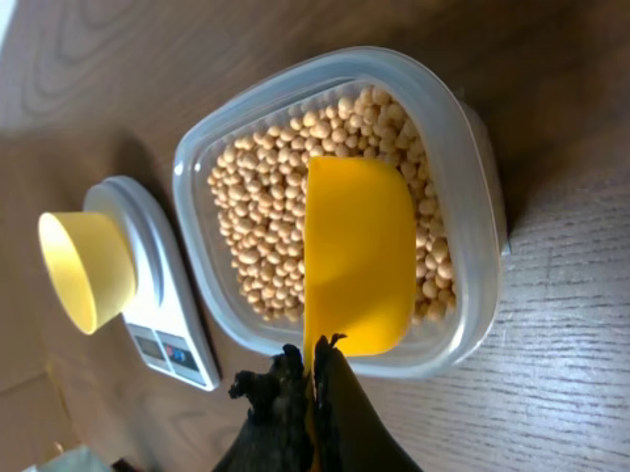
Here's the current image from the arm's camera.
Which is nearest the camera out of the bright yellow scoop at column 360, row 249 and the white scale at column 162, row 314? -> the bright yellow scoop
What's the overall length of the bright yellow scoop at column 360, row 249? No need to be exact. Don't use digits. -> fifty-five millimetres
